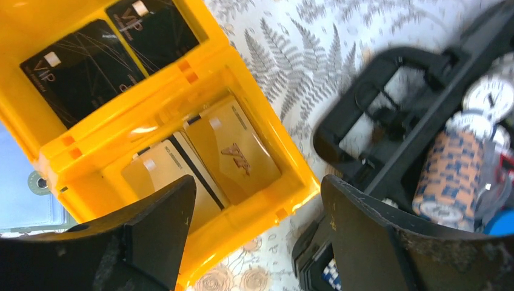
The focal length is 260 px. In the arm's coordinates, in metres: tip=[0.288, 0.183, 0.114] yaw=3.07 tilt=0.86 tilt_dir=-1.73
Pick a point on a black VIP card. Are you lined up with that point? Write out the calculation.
Black VIP card: pixel (82, 71)
Going straight down, the gripper lands at: (250, 166)
Gap right in the picture: about -0.148 m
Gap up in the picture: about 0.087 m
Picture right, in the arm's axes = (cos(yaw), sin(yaw)) = (cos(3.07), sin(3.07)) = (-0.997, 0.072)
Picture up, in the arm's axes = (-sin(yaw), cos(yaw)) = (-0.072, -0.997)
Move = gap right * picture right + gap up * picture up = -0.148 * (-0.997, 0.072) + 0.087 * (-0.072, -0.997) = (0.141, -0.097) m
Target = tip + move = (0.288, 0.183) + (0.141, -0.097) = (0.429, 0.086) m
Distance to move = sqrt(0.141^2 + (-0.097)^2) = 0.171 m
Lined up (within 0.02 m)? 0.171 >= 0.02, so no
